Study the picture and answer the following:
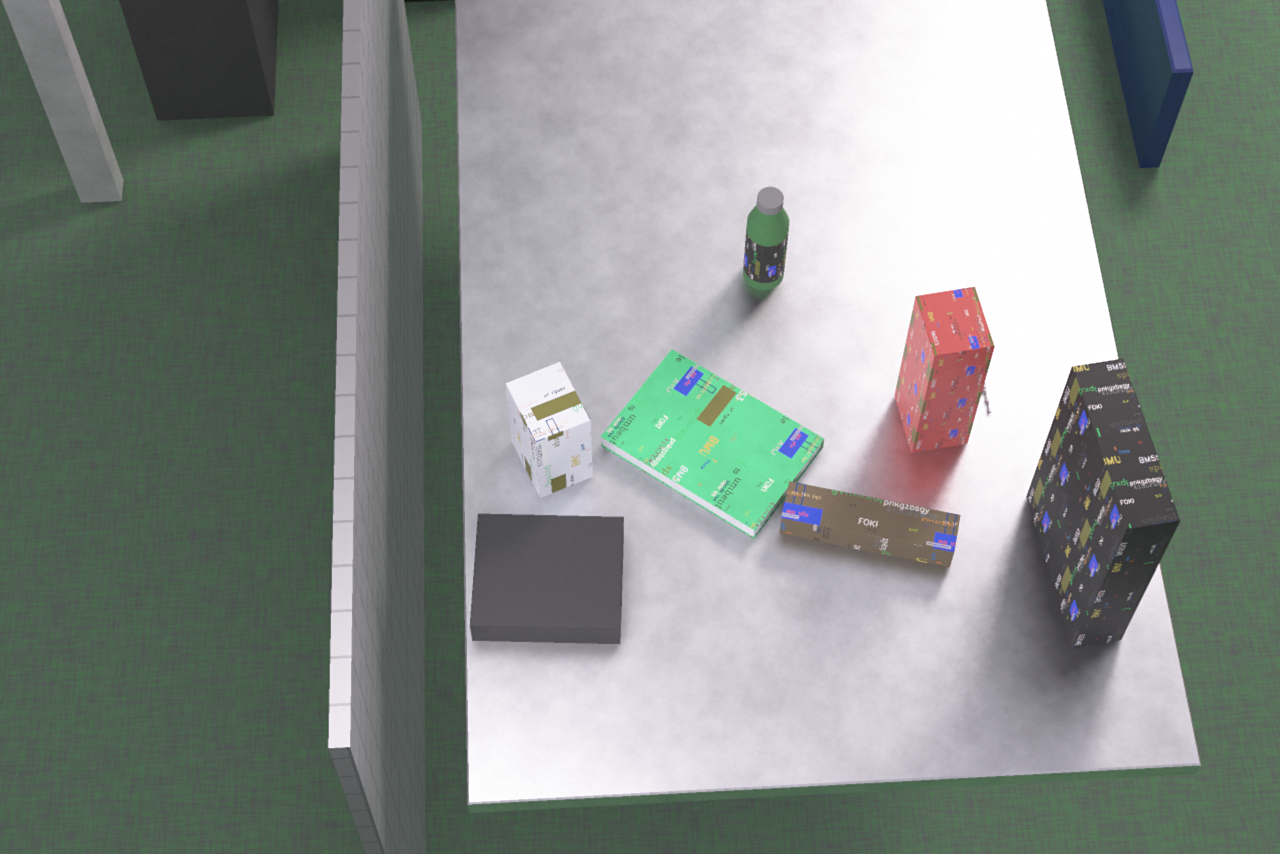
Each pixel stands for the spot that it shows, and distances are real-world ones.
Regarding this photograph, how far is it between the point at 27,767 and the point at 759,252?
1230mm

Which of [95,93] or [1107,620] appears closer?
[1107,620]

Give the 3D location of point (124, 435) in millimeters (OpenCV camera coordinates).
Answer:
(-755, 12, 3021)

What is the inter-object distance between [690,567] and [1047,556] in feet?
1.272

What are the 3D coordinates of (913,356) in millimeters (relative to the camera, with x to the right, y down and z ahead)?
(295, -76, 2227)

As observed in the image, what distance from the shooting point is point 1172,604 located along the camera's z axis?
2.887 metres

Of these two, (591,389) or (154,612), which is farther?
(154,612)

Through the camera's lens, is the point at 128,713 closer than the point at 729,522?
No

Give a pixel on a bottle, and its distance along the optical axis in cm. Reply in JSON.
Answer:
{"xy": [766, 241], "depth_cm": 233.8}

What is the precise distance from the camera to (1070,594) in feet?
7.131

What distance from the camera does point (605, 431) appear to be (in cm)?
230.4

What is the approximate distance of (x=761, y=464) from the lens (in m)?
2.283

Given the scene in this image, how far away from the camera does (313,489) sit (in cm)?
297.7

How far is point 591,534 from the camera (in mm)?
2219

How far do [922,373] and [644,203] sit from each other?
0.464 metres

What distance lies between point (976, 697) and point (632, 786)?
0.375 meters

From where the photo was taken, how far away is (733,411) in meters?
2.317

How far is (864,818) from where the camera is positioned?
107.51 inches
